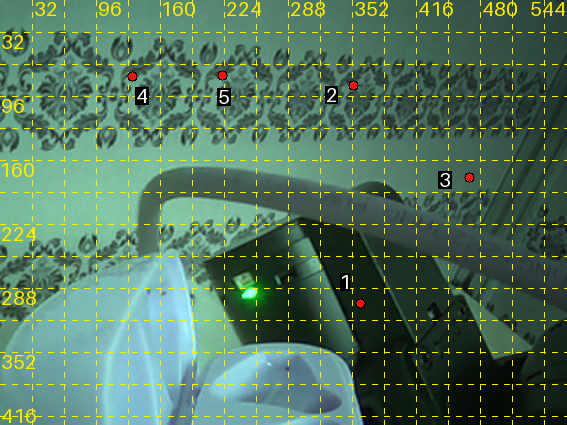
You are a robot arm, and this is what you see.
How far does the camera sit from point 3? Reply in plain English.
From where the picture was taken, point 3 is about 69.7 centimeters away.
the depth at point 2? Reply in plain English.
From where the picture was taken, point 2 is about 52.1 centimeters away.
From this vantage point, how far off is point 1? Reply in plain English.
The depth of point 1 is 20.5 centimeters.
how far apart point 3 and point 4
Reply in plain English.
The distance separating point 3 and point 4 is roughly 40.8 centimeters.
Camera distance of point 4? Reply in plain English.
The distance between the camera and point 4 comes out to 40.0 centimeters.
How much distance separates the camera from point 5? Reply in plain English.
The distance from the camera to point 5 is 44.0 centimeters.
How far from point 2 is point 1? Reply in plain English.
Point 1 and point 2 are 34.0 centimeters apart.
